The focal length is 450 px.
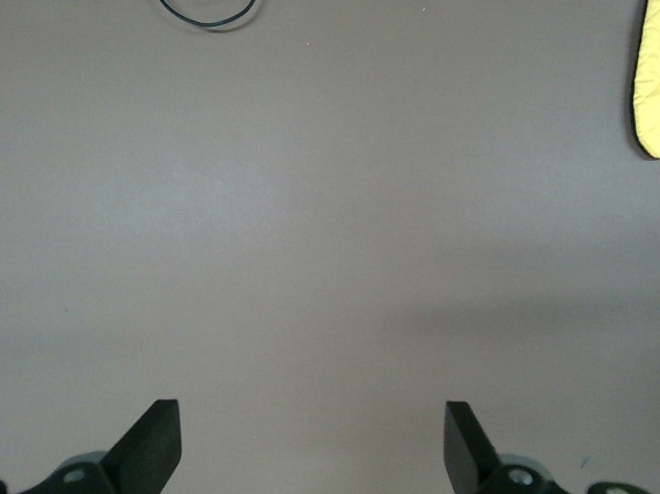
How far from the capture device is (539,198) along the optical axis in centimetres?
58.5

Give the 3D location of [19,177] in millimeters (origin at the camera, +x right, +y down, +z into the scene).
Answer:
(-418, -93, 611)

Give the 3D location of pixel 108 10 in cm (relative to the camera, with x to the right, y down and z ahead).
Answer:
(-28.9, -30.7, 59.5)

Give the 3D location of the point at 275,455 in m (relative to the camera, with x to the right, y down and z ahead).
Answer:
(-0.077, 0.291, 0.618)

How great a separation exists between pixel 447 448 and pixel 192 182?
0.531m

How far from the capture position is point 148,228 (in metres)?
0.607

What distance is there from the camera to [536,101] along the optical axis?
579 millimetres

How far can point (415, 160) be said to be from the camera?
1.930ft

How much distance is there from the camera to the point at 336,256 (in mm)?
598

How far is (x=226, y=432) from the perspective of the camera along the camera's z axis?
619 mm

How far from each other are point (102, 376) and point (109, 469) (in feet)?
1.909

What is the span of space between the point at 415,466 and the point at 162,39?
66.8cm

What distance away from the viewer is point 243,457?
62.0cm

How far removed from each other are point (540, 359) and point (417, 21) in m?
0.476

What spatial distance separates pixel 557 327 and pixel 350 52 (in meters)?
0.458

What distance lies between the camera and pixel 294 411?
61.3 cm

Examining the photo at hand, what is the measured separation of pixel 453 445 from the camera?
135 mm

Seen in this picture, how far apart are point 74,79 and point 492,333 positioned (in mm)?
651
